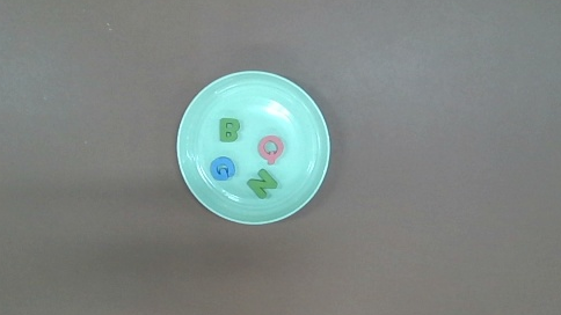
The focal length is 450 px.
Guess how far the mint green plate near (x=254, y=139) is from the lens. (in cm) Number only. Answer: 60.1
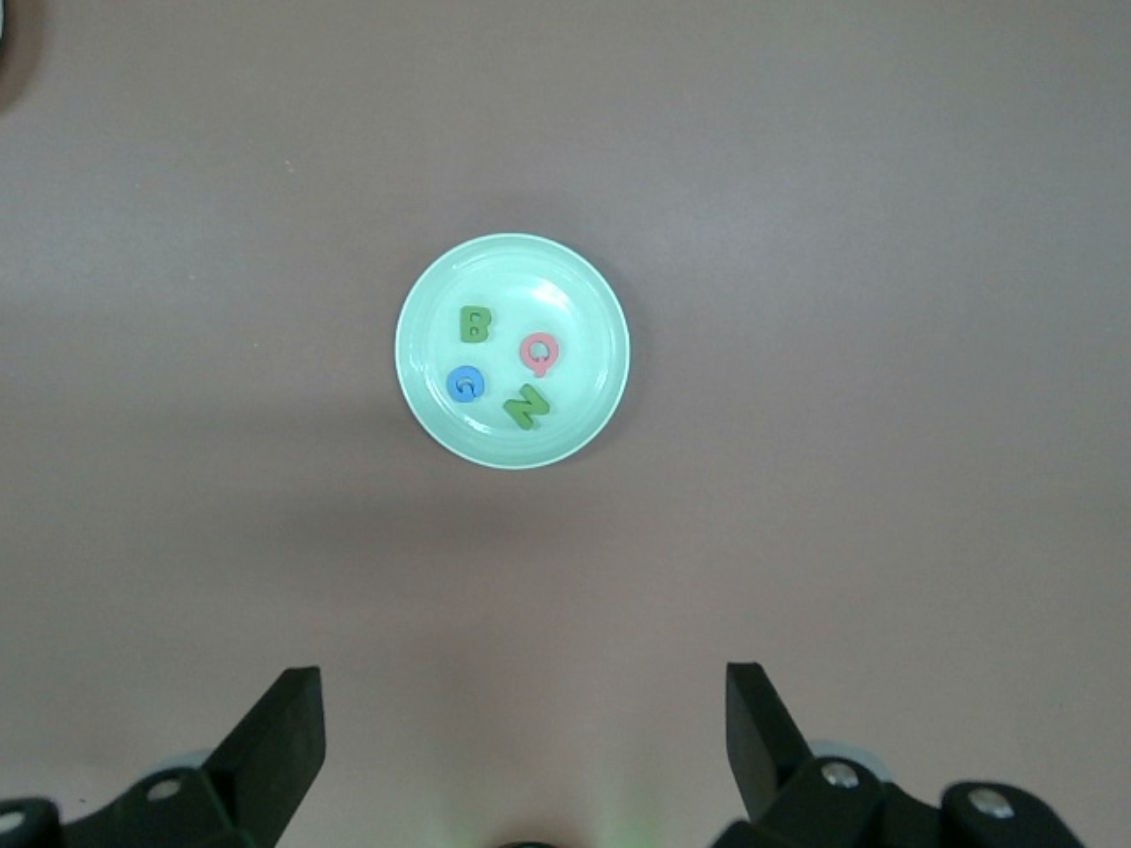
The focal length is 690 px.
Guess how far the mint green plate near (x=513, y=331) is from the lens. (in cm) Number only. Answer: 59.6
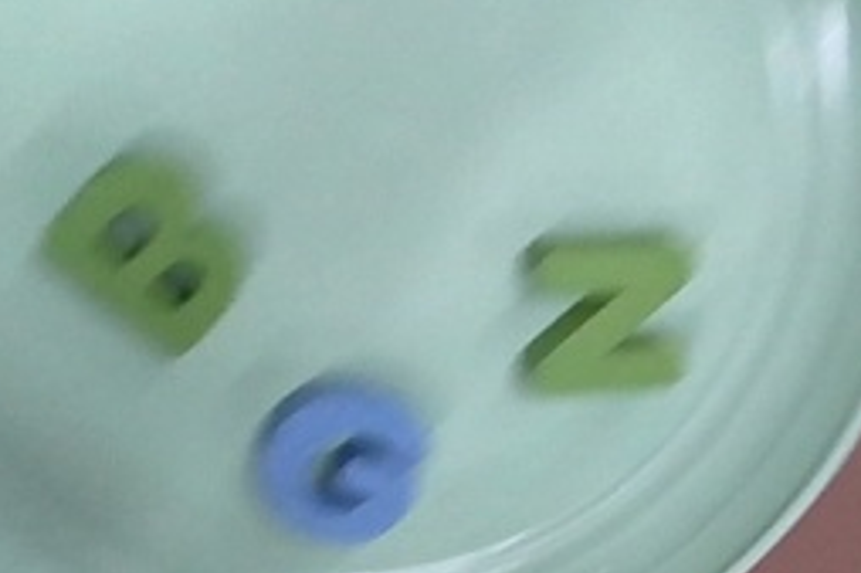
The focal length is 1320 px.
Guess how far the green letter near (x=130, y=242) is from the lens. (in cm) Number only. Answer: 22.4
